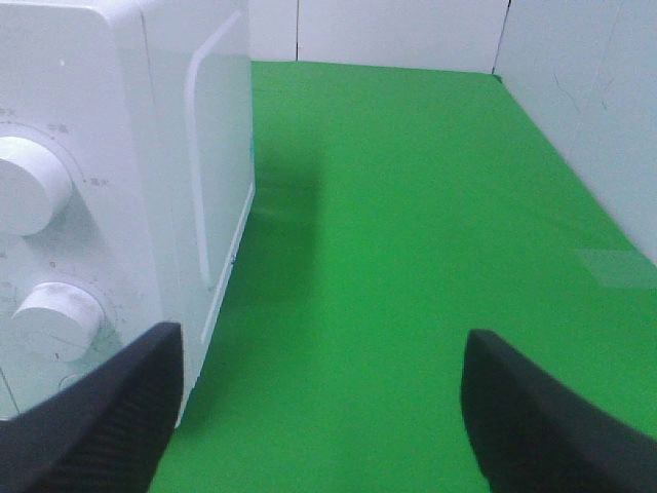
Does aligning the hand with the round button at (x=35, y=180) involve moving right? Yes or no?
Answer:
No.
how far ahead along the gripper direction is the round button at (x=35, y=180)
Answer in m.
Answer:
About 0.095 m.
